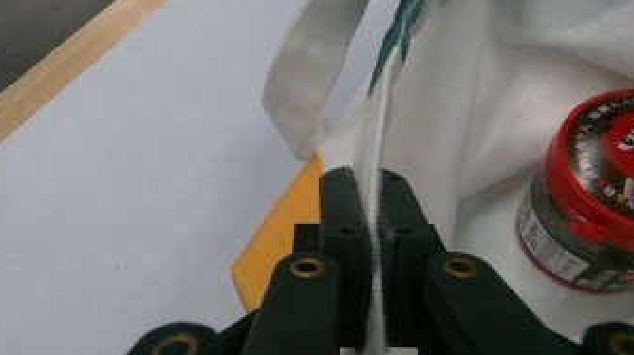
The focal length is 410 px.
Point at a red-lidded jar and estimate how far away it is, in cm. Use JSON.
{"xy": [619, 211], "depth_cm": 14.0}
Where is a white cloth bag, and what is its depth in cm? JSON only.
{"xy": [530, 31], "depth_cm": 20.0}
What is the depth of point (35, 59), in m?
1.403
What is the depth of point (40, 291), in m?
0.251
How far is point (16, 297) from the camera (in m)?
0.253
